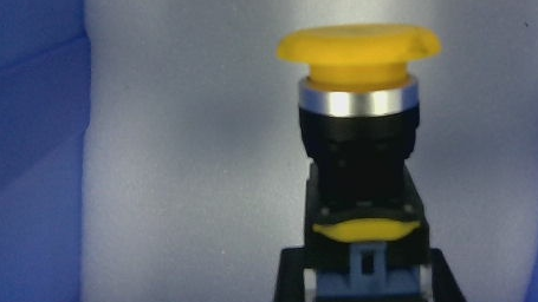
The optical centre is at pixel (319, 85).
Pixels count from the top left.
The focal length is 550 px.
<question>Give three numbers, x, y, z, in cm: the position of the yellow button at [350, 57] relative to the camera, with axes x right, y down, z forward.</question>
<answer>(0.7, -0.6, 12.4)</answer>
